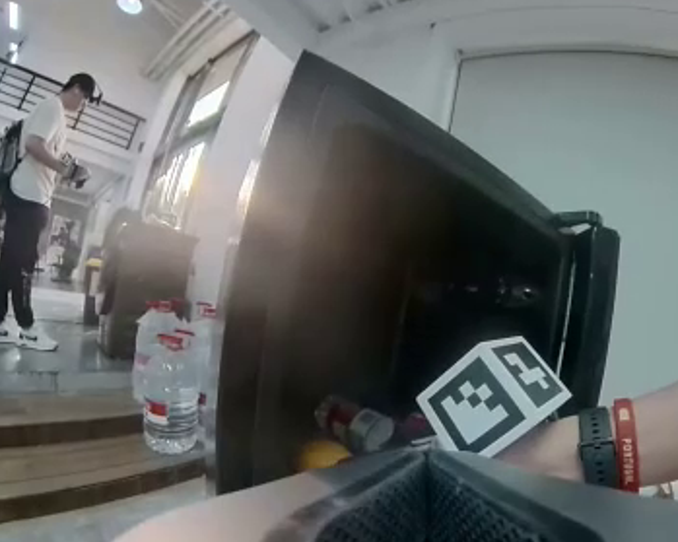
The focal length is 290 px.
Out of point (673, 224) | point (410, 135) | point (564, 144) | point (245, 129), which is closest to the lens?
point (410, 135)

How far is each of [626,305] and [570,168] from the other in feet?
2.544

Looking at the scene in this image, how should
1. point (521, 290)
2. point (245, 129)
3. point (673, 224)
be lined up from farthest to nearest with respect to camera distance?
point (245, 129) → point (673, 224) → point (521, 290)

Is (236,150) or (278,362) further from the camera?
(236,150)

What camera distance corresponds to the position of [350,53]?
2.132m

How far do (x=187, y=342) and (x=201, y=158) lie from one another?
3.776 metres

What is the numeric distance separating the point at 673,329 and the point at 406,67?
2.145 meters

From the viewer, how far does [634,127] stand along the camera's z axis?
0.993 meters

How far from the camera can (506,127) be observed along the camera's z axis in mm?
1465

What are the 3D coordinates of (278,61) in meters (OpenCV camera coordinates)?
(-0.708, -2.128, 2.828)

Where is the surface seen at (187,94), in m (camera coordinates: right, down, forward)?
(-3.416, -3.792, 6.018)

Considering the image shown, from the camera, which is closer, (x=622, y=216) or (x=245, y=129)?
(x=622, y=216)

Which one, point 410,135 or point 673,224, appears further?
point 673,224

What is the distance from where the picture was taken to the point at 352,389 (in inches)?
21.33

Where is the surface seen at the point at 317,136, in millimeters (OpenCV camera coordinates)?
(-16, -84, 186)

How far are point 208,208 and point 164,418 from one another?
7.261ft

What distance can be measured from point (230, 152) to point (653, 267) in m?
3.446

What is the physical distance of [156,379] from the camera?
129.0cm

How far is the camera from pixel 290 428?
0.485 meters

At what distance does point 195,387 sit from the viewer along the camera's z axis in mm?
1401

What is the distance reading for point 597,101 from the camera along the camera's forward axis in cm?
113.8

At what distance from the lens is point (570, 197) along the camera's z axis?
1.180m

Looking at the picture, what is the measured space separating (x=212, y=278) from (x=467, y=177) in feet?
9.117
